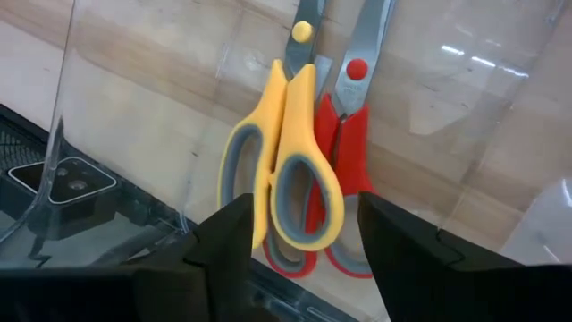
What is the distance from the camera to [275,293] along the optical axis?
7.16 inches

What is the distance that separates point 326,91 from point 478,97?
2.83 inches

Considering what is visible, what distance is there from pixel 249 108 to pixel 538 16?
0.467 ft

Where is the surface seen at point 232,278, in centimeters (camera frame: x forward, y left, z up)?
(7.8, 1.4, -3.2)

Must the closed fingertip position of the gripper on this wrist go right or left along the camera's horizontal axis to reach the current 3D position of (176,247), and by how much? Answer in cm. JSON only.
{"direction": "left", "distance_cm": 3.6}

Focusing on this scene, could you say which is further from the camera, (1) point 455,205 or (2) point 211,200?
(2) point 211,200

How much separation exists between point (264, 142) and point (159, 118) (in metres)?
0.087

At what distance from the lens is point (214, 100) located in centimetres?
17.9

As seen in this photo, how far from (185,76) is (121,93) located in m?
0.053

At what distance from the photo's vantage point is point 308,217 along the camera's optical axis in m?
0.146

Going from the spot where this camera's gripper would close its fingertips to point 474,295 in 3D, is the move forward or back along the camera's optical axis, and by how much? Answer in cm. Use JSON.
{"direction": "back", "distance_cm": 5.9}

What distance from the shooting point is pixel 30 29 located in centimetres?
21.7

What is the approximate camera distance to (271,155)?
0.148 m

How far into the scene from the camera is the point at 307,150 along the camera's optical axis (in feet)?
0.447

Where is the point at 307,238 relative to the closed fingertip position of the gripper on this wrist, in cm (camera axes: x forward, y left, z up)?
(3.1, -0.1, -2.0)

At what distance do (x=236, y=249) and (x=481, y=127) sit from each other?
0.418 ft

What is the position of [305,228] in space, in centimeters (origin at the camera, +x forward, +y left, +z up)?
(14.7, -1.0, -3.5)

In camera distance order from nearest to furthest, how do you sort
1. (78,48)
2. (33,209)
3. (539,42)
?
(539,42) < (33,209) < (78,48)

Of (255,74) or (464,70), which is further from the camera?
(255,74)

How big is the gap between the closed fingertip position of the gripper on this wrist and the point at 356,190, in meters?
0.045

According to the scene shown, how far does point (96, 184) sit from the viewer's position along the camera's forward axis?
189 mm

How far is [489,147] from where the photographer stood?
0.450ft

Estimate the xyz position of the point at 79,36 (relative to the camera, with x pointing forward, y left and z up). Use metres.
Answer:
(0.204, 0.145, 0.087)

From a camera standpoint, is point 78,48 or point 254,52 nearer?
point 254,52

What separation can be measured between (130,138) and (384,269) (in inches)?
7.35

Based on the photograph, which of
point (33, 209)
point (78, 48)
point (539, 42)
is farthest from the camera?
point (78, 48)

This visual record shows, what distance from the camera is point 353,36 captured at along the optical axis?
0.475 ft
